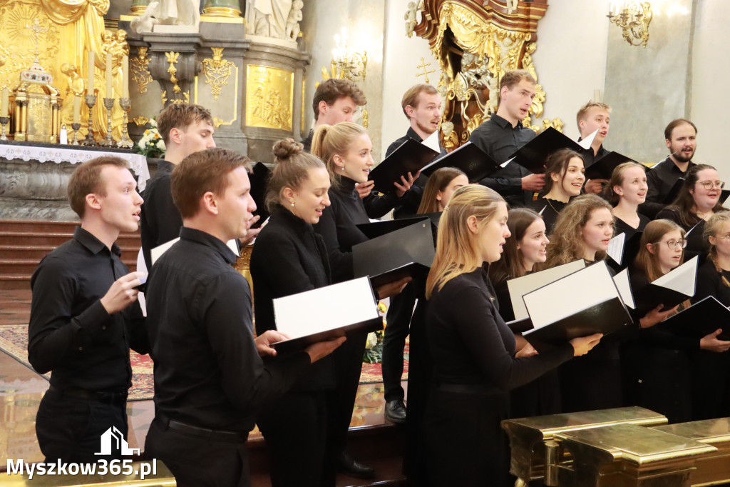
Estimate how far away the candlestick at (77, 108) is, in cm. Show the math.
Edges: (77, 96), (76, 123)
True span ~ 33.5 cm
Apparent span = sqrt((77 - 76)**2 + (123 - 96)**2) = 27 px
Focal length ~ 800 px
Distance from the camera = focal length * true span / apparent span = 800 * 33.5 / 27 = 992.6 cm
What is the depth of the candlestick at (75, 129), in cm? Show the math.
Edges: (76, 122), (76, 145)
True span ~ 27.7 cm
Apparent span = 145 - 122 = 23 px
Distance from the camera = focal length * true span / apparent span = 800 * 27.7 / 23 = 963.5 cm
